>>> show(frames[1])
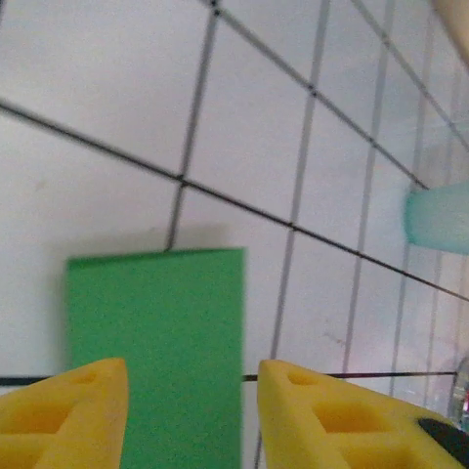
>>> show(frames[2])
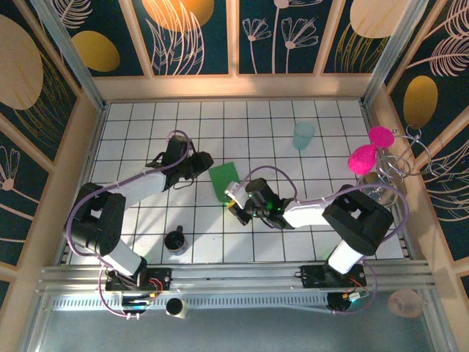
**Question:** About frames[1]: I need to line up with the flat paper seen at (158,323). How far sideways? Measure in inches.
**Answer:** 0.5 inches to the left.

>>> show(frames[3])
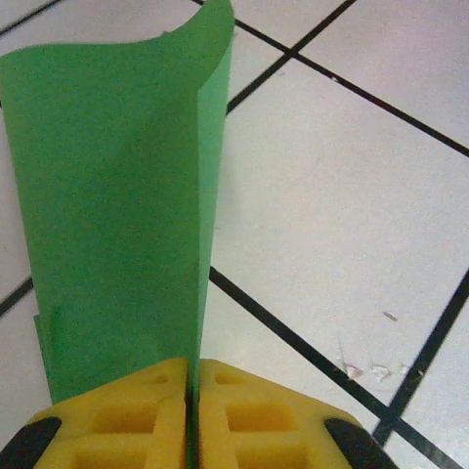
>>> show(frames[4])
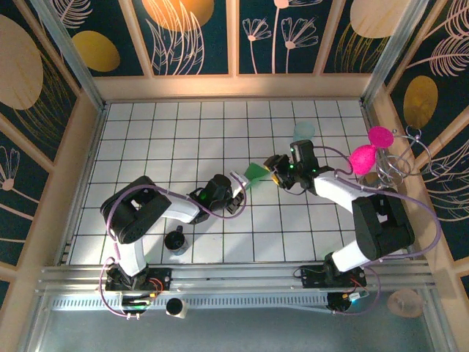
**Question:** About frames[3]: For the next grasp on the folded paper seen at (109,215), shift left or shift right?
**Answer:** Left.

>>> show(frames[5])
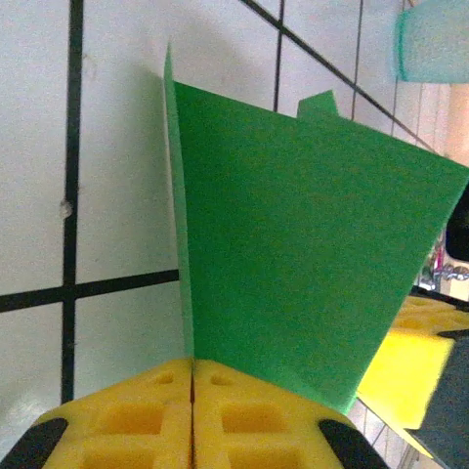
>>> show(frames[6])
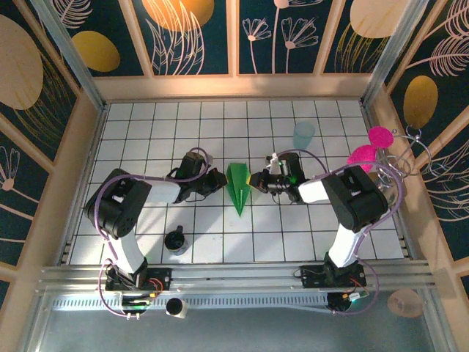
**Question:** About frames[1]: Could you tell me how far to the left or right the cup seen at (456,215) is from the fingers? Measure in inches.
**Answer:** 9.4 inches to the right.

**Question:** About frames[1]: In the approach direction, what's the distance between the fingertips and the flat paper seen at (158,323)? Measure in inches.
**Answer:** 2.7 inches.

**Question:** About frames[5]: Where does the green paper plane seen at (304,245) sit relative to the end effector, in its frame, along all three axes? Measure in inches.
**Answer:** 1.3 inches to the right, 0.8 inches up, 1.2 inches forward.

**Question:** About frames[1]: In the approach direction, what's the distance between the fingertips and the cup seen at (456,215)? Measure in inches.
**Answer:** 9.7 inches.

